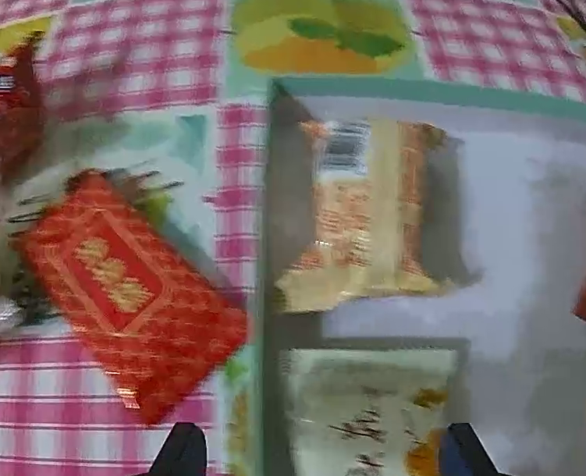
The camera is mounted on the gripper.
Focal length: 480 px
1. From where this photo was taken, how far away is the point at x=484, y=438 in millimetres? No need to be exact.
169
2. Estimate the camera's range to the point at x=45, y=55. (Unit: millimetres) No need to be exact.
283
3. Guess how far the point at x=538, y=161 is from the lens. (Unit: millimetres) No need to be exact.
240
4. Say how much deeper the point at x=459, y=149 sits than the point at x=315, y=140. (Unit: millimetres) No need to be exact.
33
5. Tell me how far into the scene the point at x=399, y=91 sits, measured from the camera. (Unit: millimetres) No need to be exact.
233
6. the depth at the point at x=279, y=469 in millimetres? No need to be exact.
151
